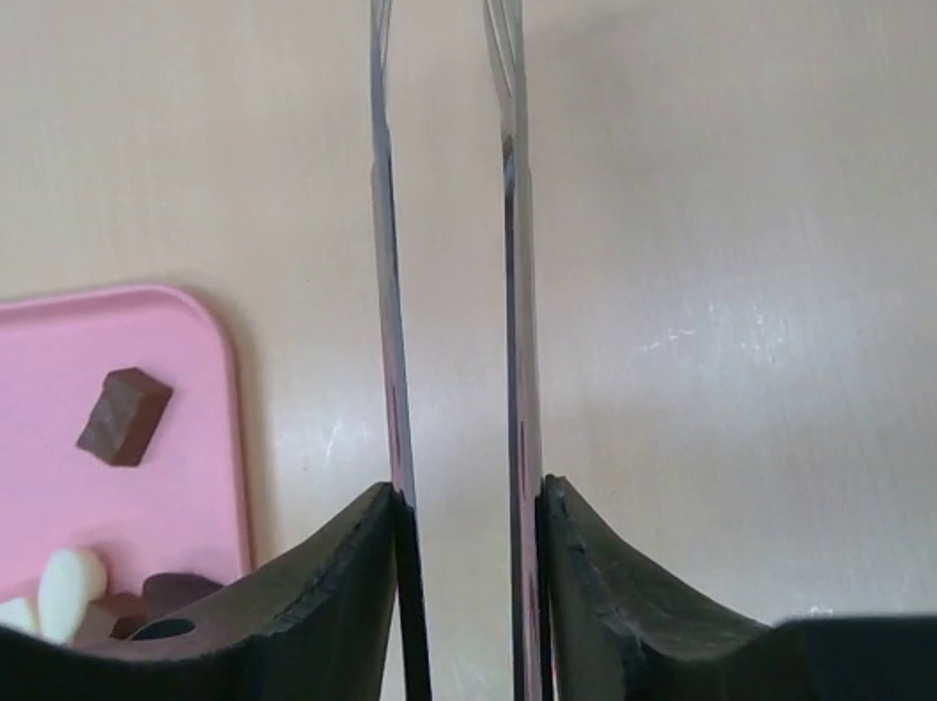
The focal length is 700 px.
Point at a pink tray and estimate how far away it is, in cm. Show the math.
Pixel: (18, 369)
Opposite edges: (57, 298), (86, 546)
Apparent span = sqrt((86 - 57)**2 + (546 - 298)**2) = 250 px
True span ~ 10.0 cm
Distance = focal length * true span / apparent span = 700 * 10.0 / 250 = 28.0 cm
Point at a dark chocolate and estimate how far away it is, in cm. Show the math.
Pixel: (128, 409)
Opposite edges: (105, 461), (144, 372)
Apparent span = sqrt((144 - 105)**2 + (461 - 372)**2) = 97 px
True span ~ 3.7 cm
Distance = focal length * true span / apparent span = 700 * 3.7 / 97 = 26.7 cm
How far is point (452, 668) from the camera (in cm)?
25.1
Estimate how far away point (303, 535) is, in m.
0.26
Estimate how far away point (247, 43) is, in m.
0.27
